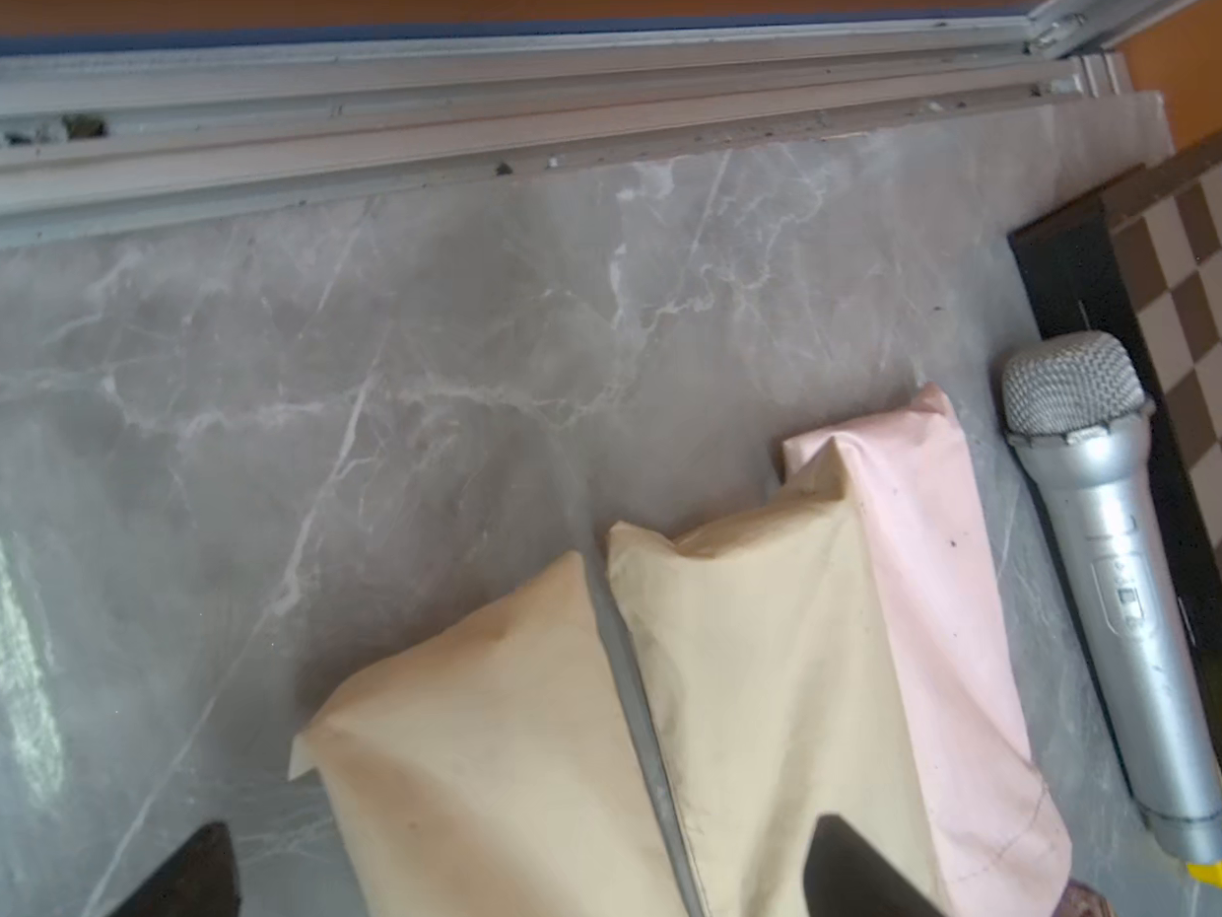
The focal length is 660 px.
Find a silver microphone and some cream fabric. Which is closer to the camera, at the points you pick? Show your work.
Silver microphone: pixel (1075, 399), depth ≈ 26.8 cm
Cream fabric: pixel (754, 612), depth ≈ 18.2 cm
Depths: 18.2 < 26.8
Closer: cream fabric
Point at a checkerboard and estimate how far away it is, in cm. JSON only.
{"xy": [1188, 255], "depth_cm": 32.2}
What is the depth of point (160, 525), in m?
0.155
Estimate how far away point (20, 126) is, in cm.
19.5
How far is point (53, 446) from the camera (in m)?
0.148
